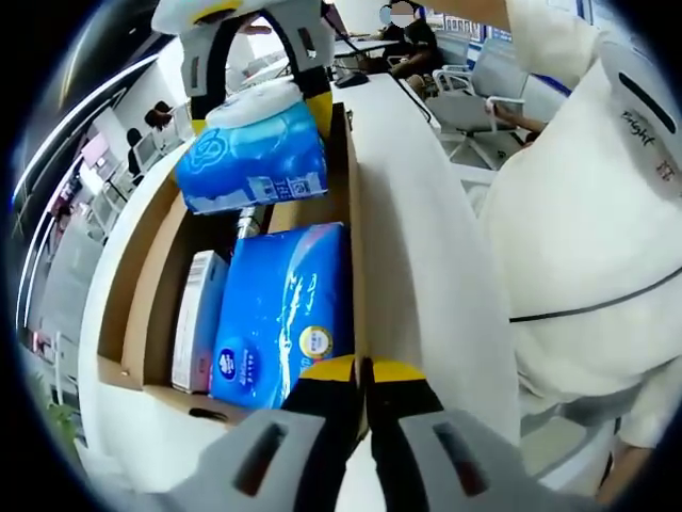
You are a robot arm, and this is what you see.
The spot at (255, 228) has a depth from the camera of 23.1 cm.
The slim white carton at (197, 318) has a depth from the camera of 13.4 cm.
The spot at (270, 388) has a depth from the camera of 10.8 cm.
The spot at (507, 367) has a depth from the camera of 13.9 cm.
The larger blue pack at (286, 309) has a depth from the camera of 13.2 cm.
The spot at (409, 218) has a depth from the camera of 23.0 cm.
